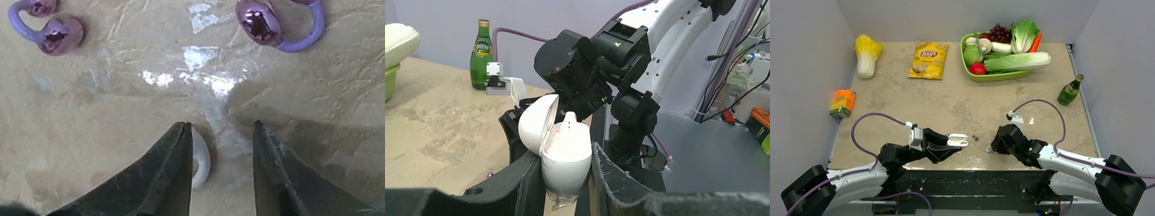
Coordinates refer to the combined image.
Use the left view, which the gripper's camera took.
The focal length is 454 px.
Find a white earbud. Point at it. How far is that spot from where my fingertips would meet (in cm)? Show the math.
Where the fingertips would meet: at (220, 132), depth ~ 14.9 cm
White earbud: at (202, 162), depth ~ 17.1 cm
Ahead = object depth - fingertip depth = 17.1 - 14.9 = 2.2 cm
Right of the fingertips ~ -0.7 cm
Down from the fingertips ~ 1.4 cm
Distance = sqrt(ahead**2 + right**2 + down**2) = sqrt(2.2**2 + (-0.7)**2 + 1.4**2) = 2.7 cm
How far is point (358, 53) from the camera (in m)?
0.14
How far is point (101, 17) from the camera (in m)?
0.18
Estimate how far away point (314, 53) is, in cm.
15.0
